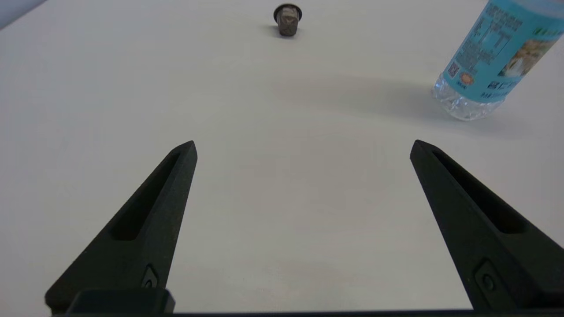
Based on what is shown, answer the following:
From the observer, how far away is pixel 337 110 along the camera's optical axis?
279 millimetres

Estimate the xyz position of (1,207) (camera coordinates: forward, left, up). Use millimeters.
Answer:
(180, 182, -29)

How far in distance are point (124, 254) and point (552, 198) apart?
12.36 inches

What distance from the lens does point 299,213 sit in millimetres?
202

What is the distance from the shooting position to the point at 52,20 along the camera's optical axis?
1.062 feet

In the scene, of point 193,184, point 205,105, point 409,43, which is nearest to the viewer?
point 193,184

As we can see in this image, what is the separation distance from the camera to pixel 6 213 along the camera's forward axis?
179mm

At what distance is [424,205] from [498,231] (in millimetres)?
156

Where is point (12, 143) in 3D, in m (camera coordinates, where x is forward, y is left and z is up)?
(0.212, 0.206, 0.014)

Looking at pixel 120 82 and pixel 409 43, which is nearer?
pixel 120 82

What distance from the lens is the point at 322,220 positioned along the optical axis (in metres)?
0.201

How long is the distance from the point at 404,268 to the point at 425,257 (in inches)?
0.75

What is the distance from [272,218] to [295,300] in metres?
0.054

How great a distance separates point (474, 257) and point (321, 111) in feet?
0.692

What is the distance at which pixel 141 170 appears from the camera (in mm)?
210

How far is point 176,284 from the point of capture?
0.164m

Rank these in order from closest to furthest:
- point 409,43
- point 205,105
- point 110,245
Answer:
1. point 110,245
2. point 205,105
3. point 409,43

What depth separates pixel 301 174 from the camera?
0.224 m

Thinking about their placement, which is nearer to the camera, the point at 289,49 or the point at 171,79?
the point at 171,79

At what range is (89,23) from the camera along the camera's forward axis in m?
0.330

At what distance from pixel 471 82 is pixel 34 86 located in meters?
0.401

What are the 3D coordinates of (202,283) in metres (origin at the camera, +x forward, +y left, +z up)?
(0.166, 0.049, -0.071)

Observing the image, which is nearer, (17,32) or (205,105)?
(205,105)
